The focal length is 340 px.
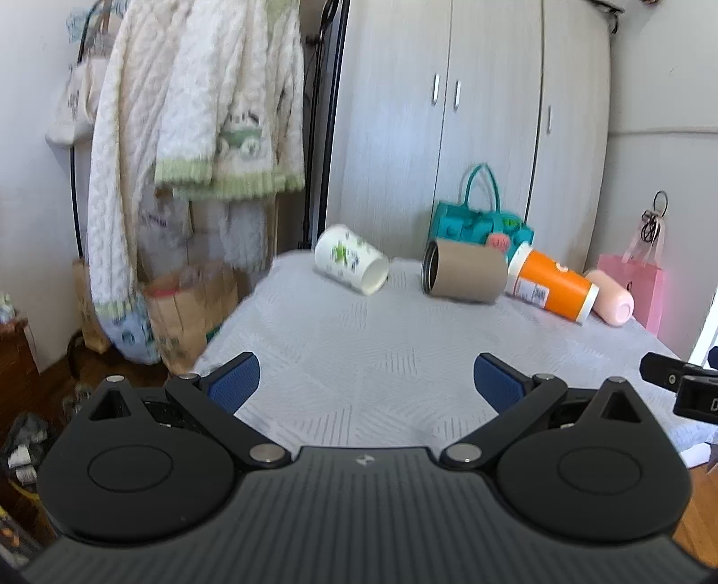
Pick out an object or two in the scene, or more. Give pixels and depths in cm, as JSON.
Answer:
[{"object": "tan cup", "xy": [463, 275], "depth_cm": 40.7}, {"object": "pink cup", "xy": [611, 302], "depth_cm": 40.2}, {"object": "brown paper bag", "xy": [188, 314], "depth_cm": 89.2}]

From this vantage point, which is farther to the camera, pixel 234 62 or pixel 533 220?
pixel 533 220

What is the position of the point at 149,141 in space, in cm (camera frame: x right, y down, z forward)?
(-54.2, -34.7, 67.2)

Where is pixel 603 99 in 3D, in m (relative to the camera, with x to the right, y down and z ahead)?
(0.956, -0.708, 0.930)

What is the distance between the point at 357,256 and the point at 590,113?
1199mm

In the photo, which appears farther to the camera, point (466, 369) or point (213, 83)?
point (213, 83)

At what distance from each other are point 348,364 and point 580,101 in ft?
4.231

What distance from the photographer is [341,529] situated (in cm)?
4.1

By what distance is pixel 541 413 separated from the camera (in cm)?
7.0

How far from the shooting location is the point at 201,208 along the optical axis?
114.7cm

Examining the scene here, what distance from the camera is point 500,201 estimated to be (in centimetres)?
101.6

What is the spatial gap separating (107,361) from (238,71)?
48.82 inches

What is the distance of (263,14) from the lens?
582 mm

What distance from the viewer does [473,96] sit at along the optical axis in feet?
3.066

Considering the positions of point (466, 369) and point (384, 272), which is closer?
point (466, 369)

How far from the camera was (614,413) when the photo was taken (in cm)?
7.3

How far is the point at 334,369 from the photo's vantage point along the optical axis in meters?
0.271

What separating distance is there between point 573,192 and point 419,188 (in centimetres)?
62.1
